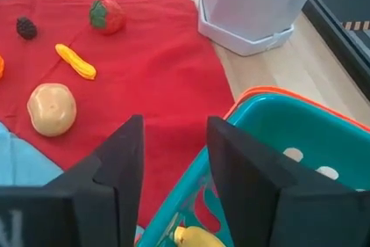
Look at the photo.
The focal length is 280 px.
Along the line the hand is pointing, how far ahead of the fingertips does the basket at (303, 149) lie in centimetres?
9.2 cm
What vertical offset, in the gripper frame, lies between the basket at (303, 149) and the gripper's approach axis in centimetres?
down by 6.6 cm
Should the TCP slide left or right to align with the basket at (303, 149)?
right
